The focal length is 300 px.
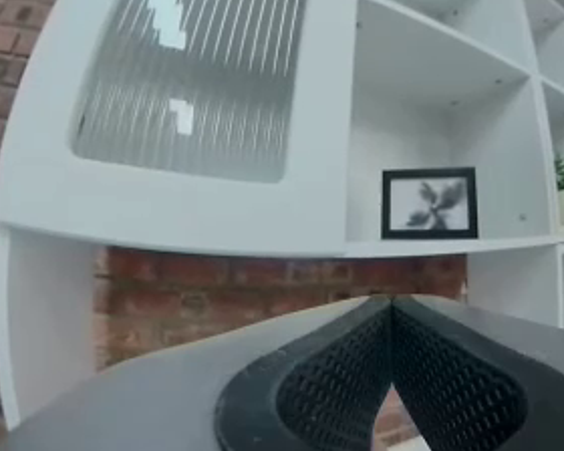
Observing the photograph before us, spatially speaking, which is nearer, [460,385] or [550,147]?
[460,385]

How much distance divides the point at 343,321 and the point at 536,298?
1.782 ft

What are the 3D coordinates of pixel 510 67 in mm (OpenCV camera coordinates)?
(391, -268, 380)

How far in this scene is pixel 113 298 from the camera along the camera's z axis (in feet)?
1.799

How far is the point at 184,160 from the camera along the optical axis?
262 mm

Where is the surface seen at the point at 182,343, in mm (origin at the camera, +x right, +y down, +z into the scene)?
(-182, 212, 572)

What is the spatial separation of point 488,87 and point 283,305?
1.958ft

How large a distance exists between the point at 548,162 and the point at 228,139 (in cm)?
51.9

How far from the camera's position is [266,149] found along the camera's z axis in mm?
274

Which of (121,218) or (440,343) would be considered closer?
(440,343)

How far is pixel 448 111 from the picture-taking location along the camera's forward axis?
0.606 m

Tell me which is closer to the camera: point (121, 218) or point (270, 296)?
point (121, 218)

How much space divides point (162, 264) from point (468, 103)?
2.297ft

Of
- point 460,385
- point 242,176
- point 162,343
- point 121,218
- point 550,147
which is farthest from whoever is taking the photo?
point 162,343

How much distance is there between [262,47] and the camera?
271mm

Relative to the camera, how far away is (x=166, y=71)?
0.256 metres

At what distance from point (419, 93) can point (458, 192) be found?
0.264 m

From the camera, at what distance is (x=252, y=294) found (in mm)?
593

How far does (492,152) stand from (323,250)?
469mm

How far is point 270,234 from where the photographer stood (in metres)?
0.268

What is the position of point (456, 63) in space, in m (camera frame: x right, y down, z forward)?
(0.289, -0.273, 0.410)

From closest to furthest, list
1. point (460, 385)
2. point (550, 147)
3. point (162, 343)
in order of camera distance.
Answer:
point (460, 385) < point (550, 147) < point (162, 343)

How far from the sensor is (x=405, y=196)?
0.455 metres
